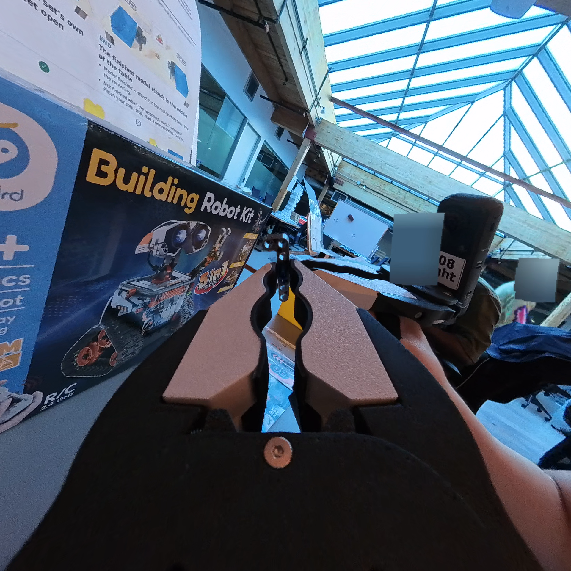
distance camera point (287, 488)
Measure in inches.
1.8
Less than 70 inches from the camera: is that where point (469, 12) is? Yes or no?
No
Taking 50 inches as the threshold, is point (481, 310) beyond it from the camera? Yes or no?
No
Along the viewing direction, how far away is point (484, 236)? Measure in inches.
7.6
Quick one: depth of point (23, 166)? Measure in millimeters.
106
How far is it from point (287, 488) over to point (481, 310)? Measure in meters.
1.222
